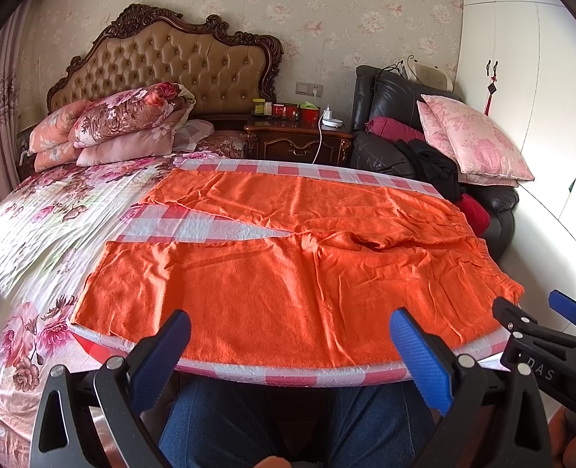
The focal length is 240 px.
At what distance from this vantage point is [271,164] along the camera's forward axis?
0.68 metres

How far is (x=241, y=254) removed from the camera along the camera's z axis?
39.0cm

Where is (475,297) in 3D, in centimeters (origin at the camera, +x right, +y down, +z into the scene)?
(33.8, 11.0, 33.2)

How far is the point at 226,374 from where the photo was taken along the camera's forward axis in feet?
0.80

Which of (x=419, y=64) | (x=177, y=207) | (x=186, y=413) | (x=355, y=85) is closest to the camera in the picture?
(x=186, y=413)

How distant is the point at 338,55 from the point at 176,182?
137.6 centimetres

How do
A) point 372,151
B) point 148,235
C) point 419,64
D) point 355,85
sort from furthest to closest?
point 355,85
point 419,64
point 372,151
point 148,235

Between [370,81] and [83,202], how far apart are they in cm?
156.1

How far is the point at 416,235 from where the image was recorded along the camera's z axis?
45.1cm

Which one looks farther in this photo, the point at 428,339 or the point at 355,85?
the point at 355,85

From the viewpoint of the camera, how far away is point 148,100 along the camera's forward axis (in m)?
0.85

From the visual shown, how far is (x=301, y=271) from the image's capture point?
36.9 centimetres

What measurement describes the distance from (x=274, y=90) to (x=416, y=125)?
90.9cm

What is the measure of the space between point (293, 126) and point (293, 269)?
1.02m

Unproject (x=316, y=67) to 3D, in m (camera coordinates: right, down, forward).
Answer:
(0.179, -1.079, 1.306)

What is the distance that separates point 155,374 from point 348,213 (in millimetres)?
480

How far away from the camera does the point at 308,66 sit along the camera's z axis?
130.1 centimetres

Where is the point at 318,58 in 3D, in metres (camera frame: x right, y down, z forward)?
(0.193, -1.134, 1.267)

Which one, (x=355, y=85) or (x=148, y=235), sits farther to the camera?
(x=355, y=85)

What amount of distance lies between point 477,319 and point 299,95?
1.56 m

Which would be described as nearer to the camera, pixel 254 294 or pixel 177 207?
pixel 254 294

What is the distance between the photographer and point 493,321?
0.28m

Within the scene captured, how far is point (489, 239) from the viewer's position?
85.4 cm
